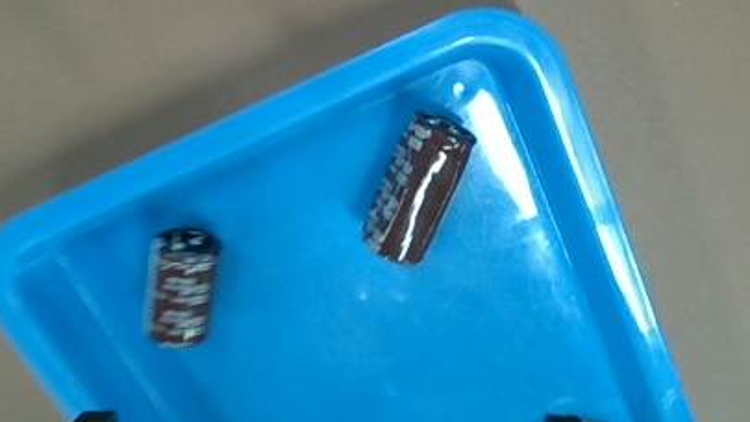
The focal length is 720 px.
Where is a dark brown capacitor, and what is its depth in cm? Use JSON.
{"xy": [430, 160], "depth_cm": 29.2}
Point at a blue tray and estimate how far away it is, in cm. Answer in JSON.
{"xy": [352, 369], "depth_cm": 35.7}
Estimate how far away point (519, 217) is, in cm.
33.4
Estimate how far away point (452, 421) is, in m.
0.37
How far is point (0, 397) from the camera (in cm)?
35.4
